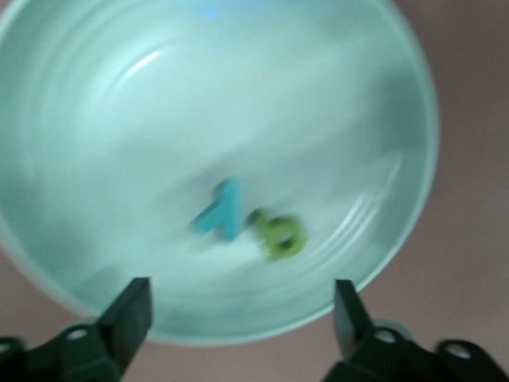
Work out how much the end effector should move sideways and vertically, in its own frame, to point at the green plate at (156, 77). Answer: 0.039 m to the left and 0.097 m up
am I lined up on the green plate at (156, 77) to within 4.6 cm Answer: no
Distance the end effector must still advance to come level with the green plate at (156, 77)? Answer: 0.006 m
